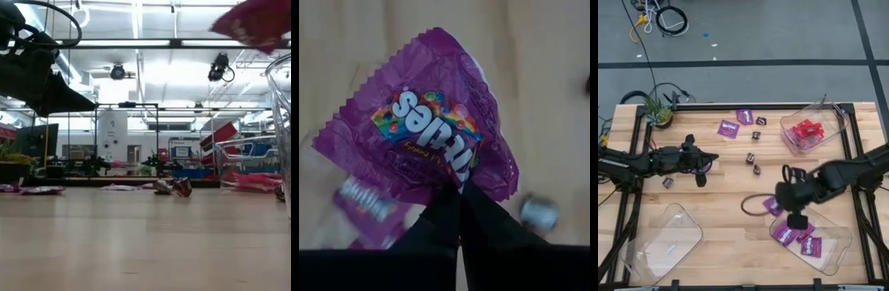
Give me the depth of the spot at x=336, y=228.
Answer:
~28.1 cm
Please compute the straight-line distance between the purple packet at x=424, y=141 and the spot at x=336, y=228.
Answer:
~23.2 cm
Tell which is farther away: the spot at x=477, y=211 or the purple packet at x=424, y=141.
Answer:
The purple packet at x=424, y=141
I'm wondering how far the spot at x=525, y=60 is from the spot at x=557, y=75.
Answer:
~3.8 cm
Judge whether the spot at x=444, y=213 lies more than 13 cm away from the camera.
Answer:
No
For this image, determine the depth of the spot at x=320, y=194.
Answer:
~28.2 cm
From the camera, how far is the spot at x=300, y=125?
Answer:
~28.5 cm
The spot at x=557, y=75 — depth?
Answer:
~29.1 cm
